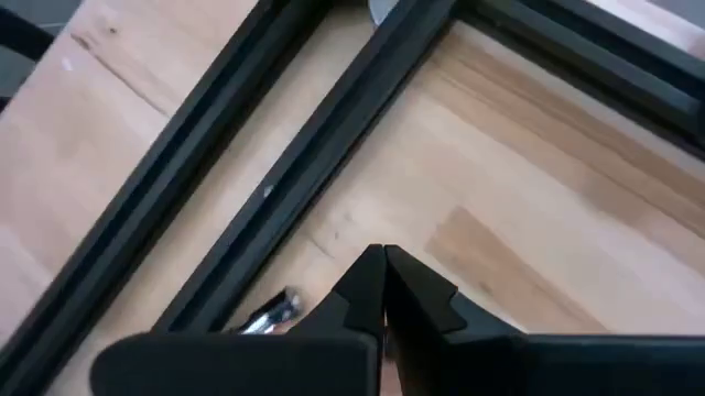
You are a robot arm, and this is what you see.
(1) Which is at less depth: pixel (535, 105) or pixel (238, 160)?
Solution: pixel (535, 105)
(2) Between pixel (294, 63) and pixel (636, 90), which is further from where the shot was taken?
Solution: pixel (294, 63)
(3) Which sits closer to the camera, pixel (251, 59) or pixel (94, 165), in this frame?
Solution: pixel (251, 59)
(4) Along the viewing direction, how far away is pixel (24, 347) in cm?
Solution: 16.8
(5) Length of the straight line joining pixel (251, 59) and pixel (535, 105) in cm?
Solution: 12.5
